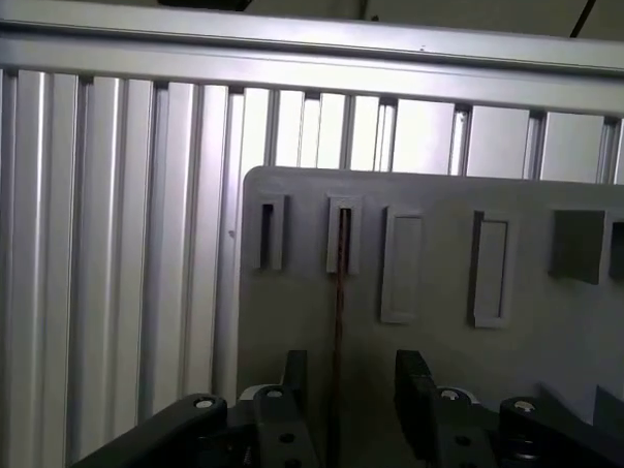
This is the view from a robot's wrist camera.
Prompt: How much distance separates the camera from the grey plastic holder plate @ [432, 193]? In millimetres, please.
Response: 206 mm, roughly.

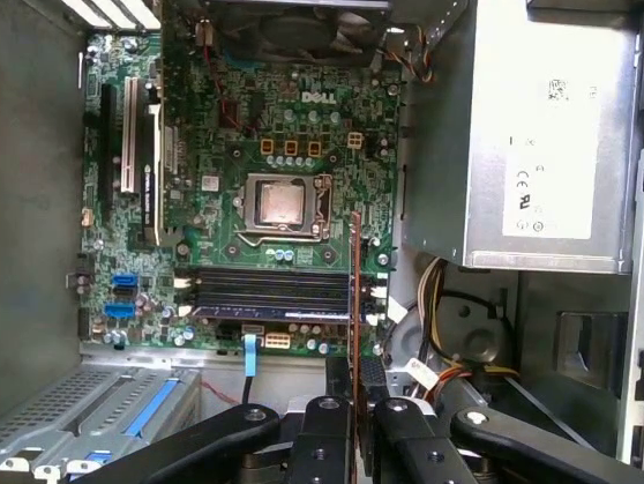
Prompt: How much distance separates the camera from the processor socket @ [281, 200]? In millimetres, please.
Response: 351 mm, roughly.

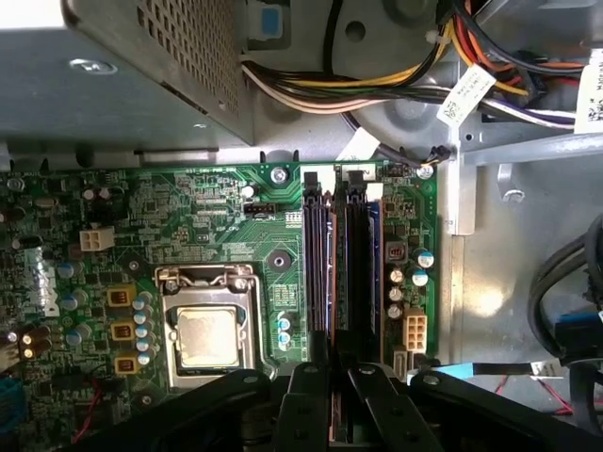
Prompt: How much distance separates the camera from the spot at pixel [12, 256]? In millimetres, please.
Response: 192 mm, roughly.

